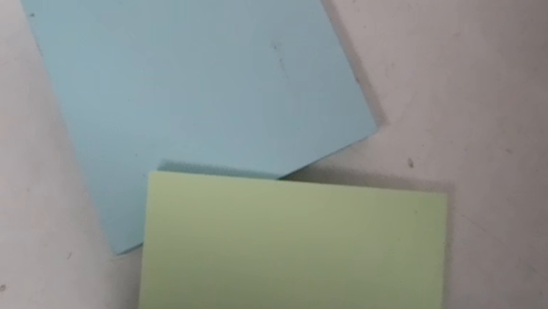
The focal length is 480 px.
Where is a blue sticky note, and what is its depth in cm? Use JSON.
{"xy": [201, 74], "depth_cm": 13.1}
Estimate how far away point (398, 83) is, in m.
0.14
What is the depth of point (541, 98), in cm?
13.5
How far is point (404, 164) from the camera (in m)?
0.13
